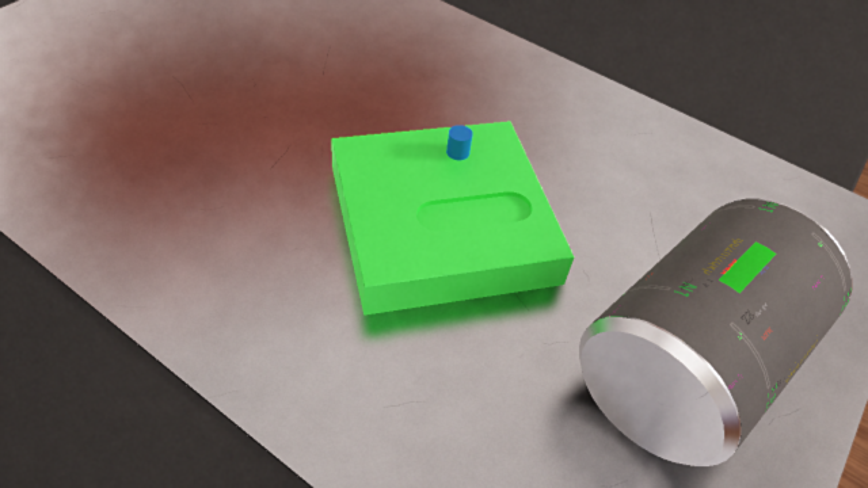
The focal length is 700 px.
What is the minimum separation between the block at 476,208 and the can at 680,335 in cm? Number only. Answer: 3.6
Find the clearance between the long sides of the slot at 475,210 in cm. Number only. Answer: 2.2
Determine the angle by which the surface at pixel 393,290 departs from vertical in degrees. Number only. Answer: 0
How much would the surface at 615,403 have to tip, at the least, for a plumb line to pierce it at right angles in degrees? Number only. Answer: 90
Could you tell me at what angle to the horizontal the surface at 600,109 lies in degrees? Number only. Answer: 0
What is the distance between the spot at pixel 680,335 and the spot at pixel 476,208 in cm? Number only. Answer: 14.0
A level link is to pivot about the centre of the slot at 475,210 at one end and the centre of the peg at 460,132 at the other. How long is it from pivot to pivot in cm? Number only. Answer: 4.5
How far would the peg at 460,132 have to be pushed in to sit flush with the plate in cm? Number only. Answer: 1.4
